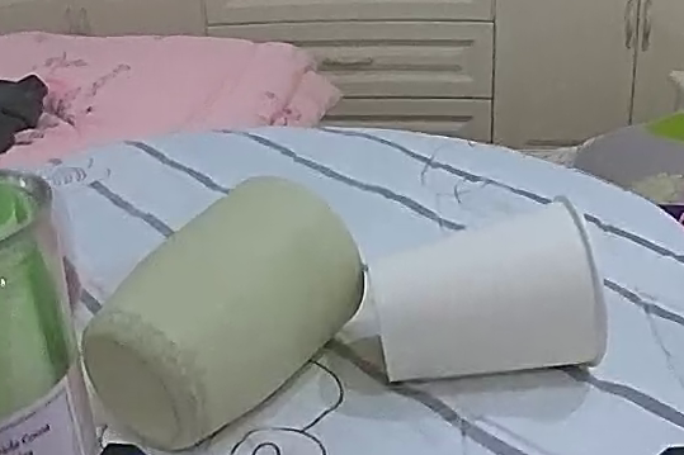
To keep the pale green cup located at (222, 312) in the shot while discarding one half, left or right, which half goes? right
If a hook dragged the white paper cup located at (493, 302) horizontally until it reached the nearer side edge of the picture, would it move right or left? right
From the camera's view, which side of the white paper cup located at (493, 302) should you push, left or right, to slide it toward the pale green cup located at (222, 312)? right
